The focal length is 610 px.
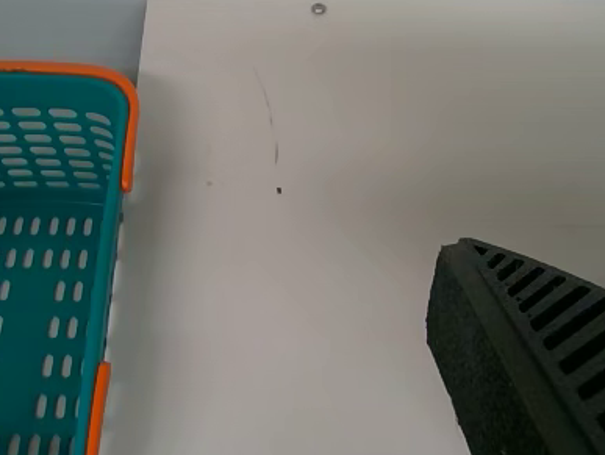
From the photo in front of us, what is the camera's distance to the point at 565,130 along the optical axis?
55.3 cm

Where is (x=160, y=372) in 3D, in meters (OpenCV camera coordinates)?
(-0.102, 0.103, 0.432)

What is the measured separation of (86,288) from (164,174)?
0.168 meters

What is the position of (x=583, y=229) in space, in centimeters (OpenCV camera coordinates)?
(22.6, 0.1, 51.1)

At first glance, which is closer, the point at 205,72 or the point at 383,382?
the point at 383,382

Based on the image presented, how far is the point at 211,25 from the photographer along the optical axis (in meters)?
0.574

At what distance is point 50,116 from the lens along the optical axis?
52.5 cm

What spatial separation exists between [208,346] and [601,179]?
1.169 feet

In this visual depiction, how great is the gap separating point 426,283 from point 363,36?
25.1 centimetres

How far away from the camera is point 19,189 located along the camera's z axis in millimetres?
615

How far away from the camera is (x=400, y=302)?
0.470m

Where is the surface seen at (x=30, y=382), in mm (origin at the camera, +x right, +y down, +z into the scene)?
(-251, 143, 548)

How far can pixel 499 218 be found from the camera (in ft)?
1.670

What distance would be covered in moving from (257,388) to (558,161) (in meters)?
0.321

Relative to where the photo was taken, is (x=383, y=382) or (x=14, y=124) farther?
(x=14, y=124)

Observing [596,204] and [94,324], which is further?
[596,204]

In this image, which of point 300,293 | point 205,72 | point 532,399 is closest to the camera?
point 532,399

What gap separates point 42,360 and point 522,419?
55.7 cm

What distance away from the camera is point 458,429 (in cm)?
43.3

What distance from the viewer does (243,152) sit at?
516 mm

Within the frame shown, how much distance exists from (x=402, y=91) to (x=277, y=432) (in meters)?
0.315

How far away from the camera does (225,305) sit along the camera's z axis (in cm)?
45.7

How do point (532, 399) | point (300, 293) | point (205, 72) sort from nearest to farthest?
point (532, 399), point (300, 293), point (205, 72)
